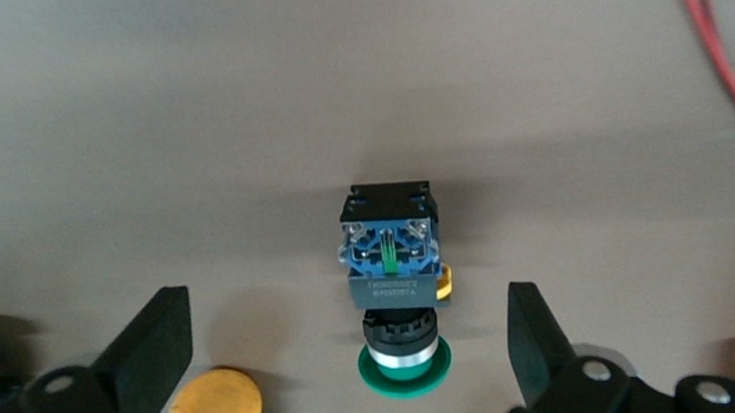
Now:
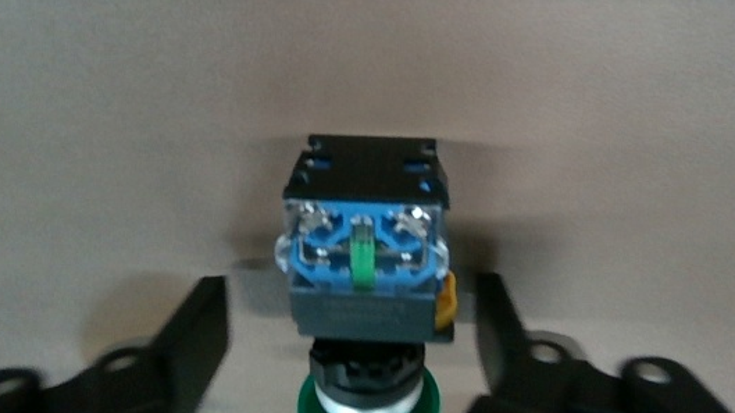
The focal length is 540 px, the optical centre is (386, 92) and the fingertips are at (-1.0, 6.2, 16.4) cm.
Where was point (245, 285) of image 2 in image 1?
[319, 290]
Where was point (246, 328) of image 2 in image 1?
[322, 324]
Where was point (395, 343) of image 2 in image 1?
[414, 308]
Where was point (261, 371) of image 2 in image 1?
[333, 356]
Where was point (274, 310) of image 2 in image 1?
[341, 307]
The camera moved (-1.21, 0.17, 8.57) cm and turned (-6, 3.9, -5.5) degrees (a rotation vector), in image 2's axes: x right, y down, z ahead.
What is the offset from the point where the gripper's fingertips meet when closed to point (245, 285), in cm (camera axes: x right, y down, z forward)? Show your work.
In image 1: (319, 290)
Lens distortion: small
Corrected for the turn = (319, 290) rotated by (6, -3.9, 5.5) degrees = (268, 221)
Shift in y = 221 − 285 = -64 px
Pixels from centre = 221 − 92 = 129 px
Depth = (focal length × move down − pixels from centre × move ahead) ÷ shift = (540 × 0.17 − 129 × 8.57) ÷ (-64) = (91.8 − 1105.53) ÷ (-64) = -1013.73 ÷ (-64) = 15.8 cm
Right of the camera = (x − centre x) × depth ÷ focal length = (245 − 386) × 15.8 ÷ 540 = -4.1 cm
Down from the camera = (y − centre y) × depth ÷ focal length = (285 − 92) × 15.8 ÷ 540 = 5.6 cm
From the fingertips = (right, down, depth) − fingertips = (-4.1, 5.6, 15.8) − (-1.0, 6.2, 16.4) = (-3.1, -0.6, -0.6) cm
Between the fingers? maybe
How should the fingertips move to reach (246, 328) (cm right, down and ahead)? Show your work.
In image 1: (322, 324)
Lens distortion: small
Corrected for the turn = (322, 324) rotated by (6, -3.9, 5.5) degrees = (269, 253)
Shift in y = 253 − 328 = -75 px
Pixels from centre = 253 − 92 = 161 px
Depth = (focal length × move down − pixels from centre × move ahead) ÷ shift = (540 × 0.17 − 161 × 8.57) ÷ (-75) = (91.8 − 1379.77) ÷ (-75) = -1287.97 ÷ (-75) = 17.2 cm
Right of the camera = (x − centre x) × depth ÷ focal length = (246 − 386) × 17.2 ÷ 540 = -4.5 cm
Down from the camera = (y − centre y) × depth ÷ focal length = (328 − 92) × 17.2 ÷ 540 = 7.5 cm
From the fingertips = (right, down, depth) − fingertips = (-4.5, 7.5, 17.2) − (-1.0, 6.2, 16.4) = (-3.5, 1.3, 0.8) cm
Between the fingers? maybe
